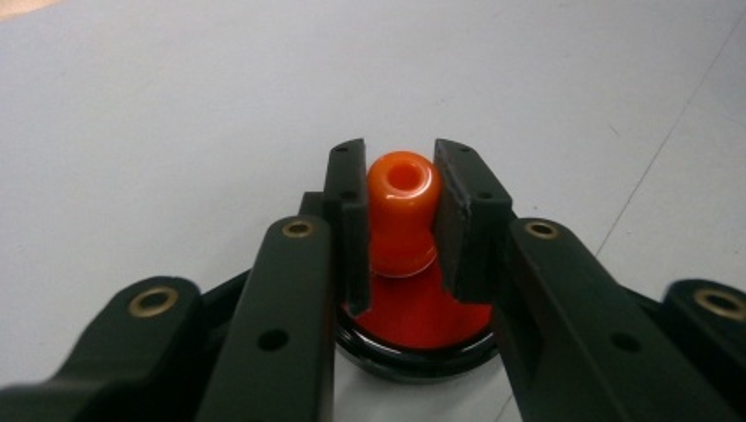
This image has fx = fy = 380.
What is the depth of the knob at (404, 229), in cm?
10.1
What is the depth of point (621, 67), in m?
0.195
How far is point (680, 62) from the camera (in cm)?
20.0
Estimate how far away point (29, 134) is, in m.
0.153
